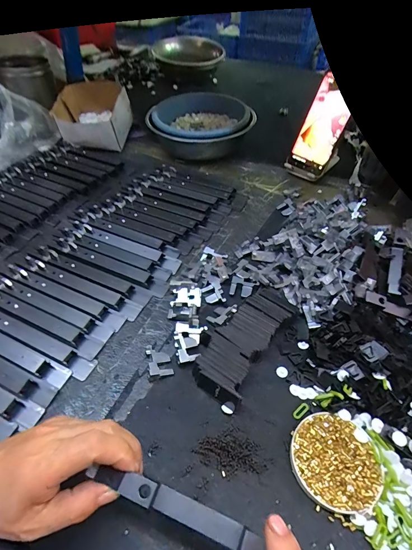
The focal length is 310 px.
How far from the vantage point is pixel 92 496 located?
19.7 centimetres

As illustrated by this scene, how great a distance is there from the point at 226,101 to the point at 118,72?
42.9 centimetres

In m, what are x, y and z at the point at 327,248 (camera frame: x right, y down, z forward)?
(0.164, -0.035, 0.422)

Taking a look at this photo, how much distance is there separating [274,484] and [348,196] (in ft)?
1.456

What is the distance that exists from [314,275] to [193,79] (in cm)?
79.4

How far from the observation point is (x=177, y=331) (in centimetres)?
35.9

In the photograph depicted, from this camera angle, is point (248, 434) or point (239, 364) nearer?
point (248, 434)

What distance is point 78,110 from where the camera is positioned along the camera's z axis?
694mm

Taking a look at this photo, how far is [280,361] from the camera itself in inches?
13.75

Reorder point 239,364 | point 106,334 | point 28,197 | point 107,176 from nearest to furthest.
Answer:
point 239,364 < point 106,334 < point 28,197 < point 107,176

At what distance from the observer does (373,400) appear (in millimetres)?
303

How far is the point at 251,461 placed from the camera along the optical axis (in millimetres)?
280

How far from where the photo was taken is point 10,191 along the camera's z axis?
54.6 centimetres

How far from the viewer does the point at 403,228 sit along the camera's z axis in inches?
18.85

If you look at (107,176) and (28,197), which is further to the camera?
(107,176)

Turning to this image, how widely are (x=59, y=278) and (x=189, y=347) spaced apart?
0.658ft

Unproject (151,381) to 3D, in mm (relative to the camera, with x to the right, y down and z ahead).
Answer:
(-57, 112, 331)

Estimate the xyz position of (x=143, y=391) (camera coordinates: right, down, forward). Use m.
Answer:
(-0.065, 0.121, 0.325)

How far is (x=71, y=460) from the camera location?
18.8 cm

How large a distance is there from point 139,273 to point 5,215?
0.272 metres

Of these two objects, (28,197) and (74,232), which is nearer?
(74,232)

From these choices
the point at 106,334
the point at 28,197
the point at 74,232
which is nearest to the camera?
the point at 106,334

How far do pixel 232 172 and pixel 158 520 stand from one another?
0.548 metres
